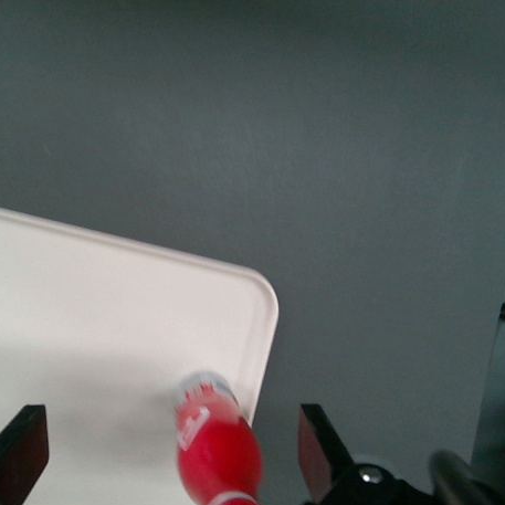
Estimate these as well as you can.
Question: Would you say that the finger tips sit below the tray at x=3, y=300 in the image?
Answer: yes

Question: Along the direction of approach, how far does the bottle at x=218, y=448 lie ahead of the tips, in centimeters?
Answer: 6.6cm

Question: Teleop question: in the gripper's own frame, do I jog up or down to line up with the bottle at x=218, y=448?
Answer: down

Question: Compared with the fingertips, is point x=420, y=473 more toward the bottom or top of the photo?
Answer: bottom

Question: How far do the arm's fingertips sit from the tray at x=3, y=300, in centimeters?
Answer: 23.2cm

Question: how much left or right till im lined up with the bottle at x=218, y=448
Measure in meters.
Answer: right: 0.022m

